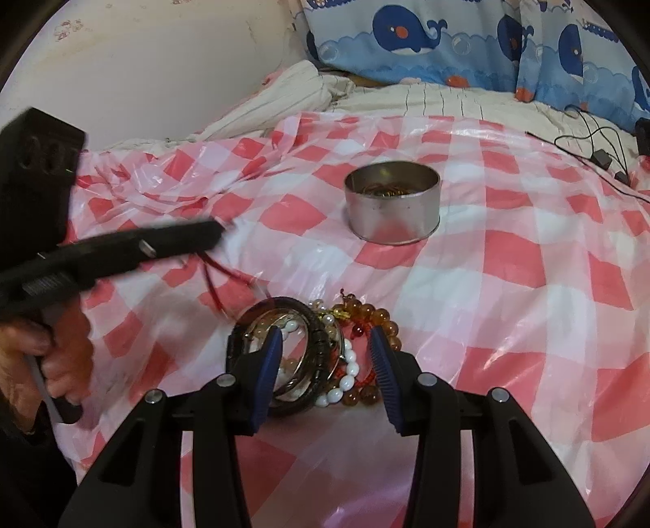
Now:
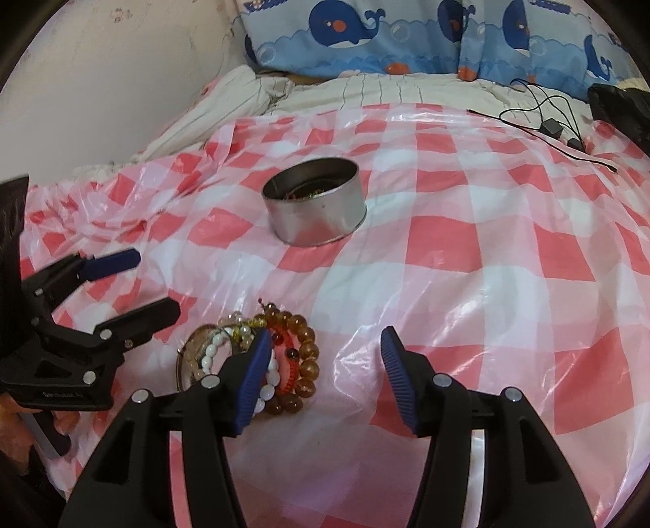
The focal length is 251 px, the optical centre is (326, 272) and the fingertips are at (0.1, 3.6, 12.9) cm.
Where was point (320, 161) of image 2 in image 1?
[398, 163]
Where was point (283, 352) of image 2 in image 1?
[364, 344]
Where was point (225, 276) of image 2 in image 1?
[302, 263]
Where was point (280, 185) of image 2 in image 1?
[358, 180]
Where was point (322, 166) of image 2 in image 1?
[399, 169]
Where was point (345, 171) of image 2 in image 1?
[424, 176]
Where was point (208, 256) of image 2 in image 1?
[282, 240]
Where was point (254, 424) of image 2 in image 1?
[328, 413]
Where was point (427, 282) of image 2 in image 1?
[500, 292]
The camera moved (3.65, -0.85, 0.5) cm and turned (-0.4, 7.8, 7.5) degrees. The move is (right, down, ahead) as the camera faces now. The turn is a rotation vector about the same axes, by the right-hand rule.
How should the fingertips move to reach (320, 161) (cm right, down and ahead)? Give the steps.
Same point in image 1: (398, 163)
Lens distortion: too large to triangulate
Depth by eye ≈ 26.1 cm
Right of the camera ≈ -0.7 cm
Down from the camera ≈ -12.4 cm
From the fingertips = (right, down, depth) - fingertips = (-0.7, -12.4, 26.1) - (0.1, 3.6, 12.9) = (-0.8, -16.0, 13.2) cm
Would closing now pinch that exact spot? no
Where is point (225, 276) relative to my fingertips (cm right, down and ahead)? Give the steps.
Same point in image 1: (302, 263)
Lens distortion: too large to triangulate
Depth by eye ≈ 20.5 cm
Right of the camera ≈ -8.8 cm
Down from the camera ≈ 0.3 cm
From the fingertips = (right, down, depth) - fingertips = (-8.8, 0.3, 20.5) - (0.1, 3.6, 12.9) = (-8.9, -3.3, 7.6) cm
Would closing now pinch that exact spot? no
